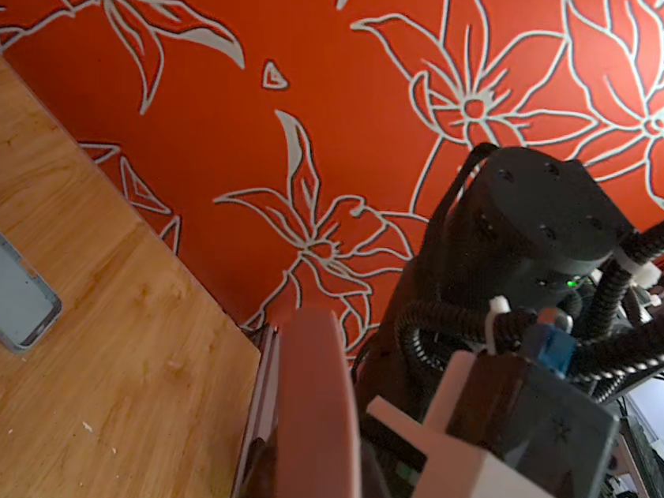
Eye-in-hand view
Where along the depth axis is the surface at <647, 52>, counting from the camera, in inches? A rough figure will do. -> I'd say 28 inches.
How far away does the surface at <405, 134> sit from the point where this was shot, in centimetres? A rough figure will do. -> Approximately 76 centimetres.
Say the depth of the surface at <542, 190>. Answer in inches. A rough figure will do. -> The depth is 9 inches.
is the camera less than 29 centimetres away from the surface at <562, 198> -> Yes.
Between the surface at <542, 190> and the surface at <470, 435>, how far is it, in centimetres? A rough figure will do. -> My estimate is 12 centimetres.
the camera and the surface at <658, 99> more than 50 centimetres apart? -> Yes.
